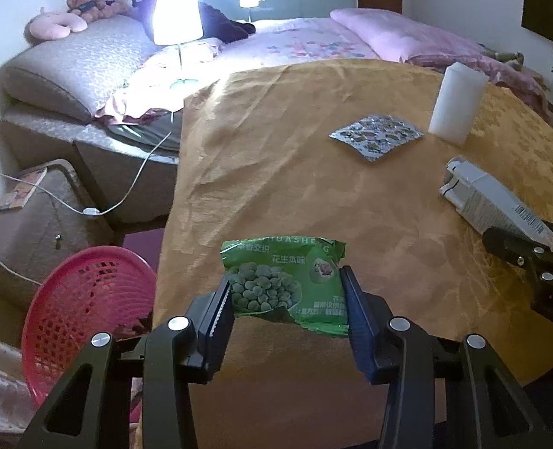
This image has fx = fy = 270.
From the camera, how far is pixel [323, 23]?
about 154 centimetres

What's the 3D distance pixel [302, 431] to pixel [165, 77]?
about 114 centimetres

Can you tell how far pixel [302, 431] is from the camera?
about 10 centimetres

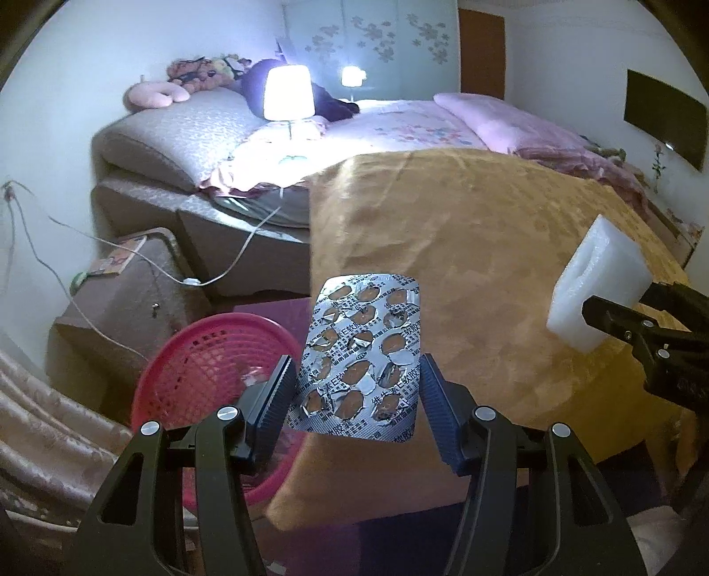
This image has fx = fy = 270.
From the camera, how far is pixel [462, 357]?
about 17 centimetres

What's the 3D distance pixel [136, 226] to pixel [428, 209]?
about 104 centimetres

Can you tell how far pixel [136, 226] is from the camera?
about 77 centimetres

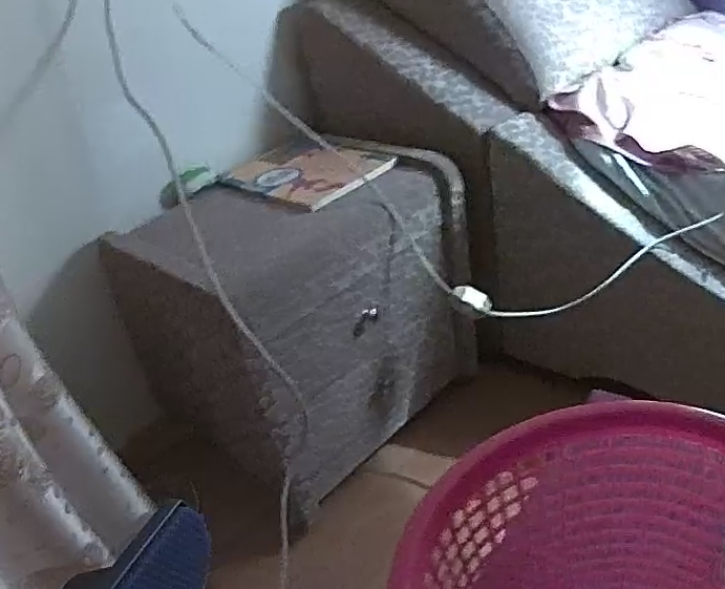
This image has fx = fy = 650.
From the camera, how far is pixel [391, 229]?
about 92 centimetres

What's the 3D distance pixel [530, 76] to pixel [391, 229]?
about 34 centimetres

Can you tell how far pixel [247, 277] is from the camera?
about 78 centimetres

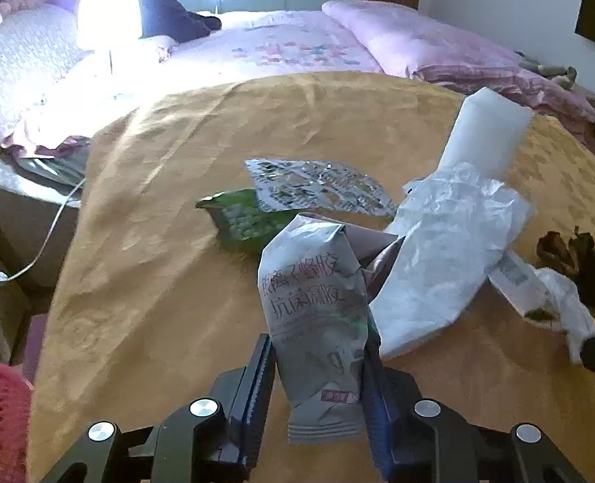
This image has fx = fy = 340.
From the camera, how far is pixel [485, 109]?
about 17 centimetres

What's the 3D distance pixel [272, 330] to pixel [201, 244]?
about 10 centimetres

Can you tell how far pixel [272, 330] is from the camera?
about 11 centimetres

